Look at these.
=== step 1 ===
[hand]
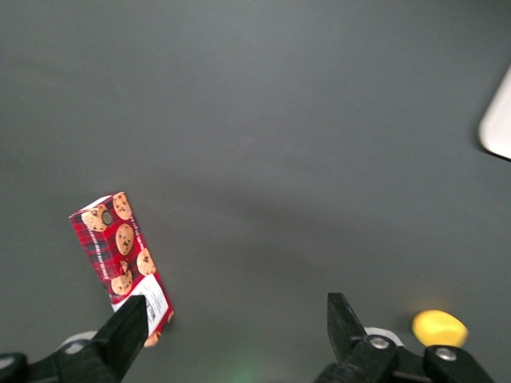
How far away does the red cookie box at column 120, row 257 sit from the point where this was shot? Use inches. ~18.7in
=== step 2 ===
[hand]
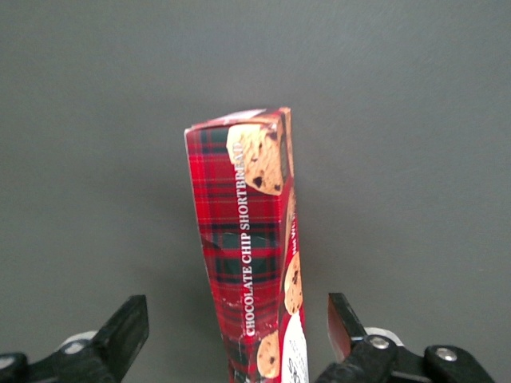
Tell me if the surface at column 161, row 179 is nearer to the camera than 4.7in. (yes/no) no
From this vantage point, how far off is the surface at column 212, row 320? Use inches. ~10.5in
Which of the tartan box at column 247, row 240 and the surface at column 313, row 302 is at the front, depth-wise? the tartan box at column 247, row 240
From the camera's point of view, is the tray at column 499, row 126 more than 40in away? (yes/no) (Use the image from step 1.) no
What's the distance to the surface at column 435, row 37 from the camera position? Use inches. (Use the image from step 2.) ~7.4in
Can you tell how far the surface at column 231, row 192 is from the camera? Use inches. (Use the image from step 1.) ~19.6in
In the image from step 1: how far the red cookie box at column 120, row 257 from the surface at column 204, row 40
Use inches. ~13.6in
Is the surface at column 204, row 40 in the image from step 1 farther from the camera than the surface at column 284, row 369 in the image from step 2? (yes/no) yes
